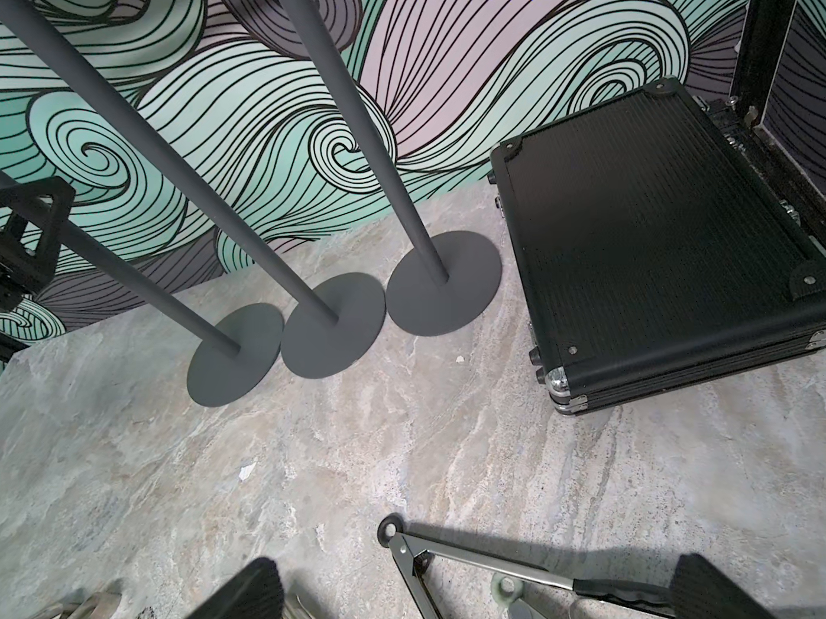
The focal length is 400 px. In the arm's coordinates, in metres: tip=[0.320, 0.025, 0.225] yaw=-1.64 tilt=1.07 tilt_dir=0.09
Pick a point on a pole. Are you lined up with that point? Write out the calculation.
Pole: pixel (88, 90)
Spot straight below the gripper: (560, 616)
Gap right in the picture ≈ -0.240 m
Gap up in the picture ≈ 0.256 m
Picture right, in the arm's axes = (cos(yaw), sin(yaw)) = (cos(-1.64), sin(-1.64)) = (-0.069, -0.998)
Picture up, in the arm's axes = (-sin(yaw), cos(yaw)) = (0.998, -0.069)
Move = gap right × picture right + gap up × picture up = -0.240 × (-0.069, -0.998) + 0.256 × (0.998, -0.069) = (0.272, 0.222) m
Goal = tip + move = (0.320, 0.025) + (0.272, 0.222) = (0.592, 0.247) m
Length of the move = √(0.272² + 0.222²) = 0.351 m
Lined up (within 0.02 m)? 0.351 ≥ 0.02, so no
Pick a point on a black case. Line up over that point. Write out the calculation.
Black case: pixel (680, 284)
Spot straight below the gripper: (560, 616)
Gap right in the picture ≈ 0.119 m
Gap up in the picture ≈ 0.200 m
Picture right, in the arm's axes = (cos(yaw), sin(yaw)) = (cos(-1.64), sin(-1.64)) = (-0.069, -0.998)
Picture up, in the arm's axes = (-sin(yaw), cos(yaw)) = (0.998, -0.069)
Move = gap right × picture right + gap up × picture up = 0.119 × (-0.069, -0.998) + 0.200 × (0.998, -0.069) = (0.191, -0.133) m
Goal = tip + move = (0.320, 0.025) + (0.191, -0.133) = (0.511, -0.108) m
Length of the move = √(0.191² + (-0.133)²) = 0.233 m
Lined up to begin with (within 0.02 m)? 0.233 ≥ 0.02, so no
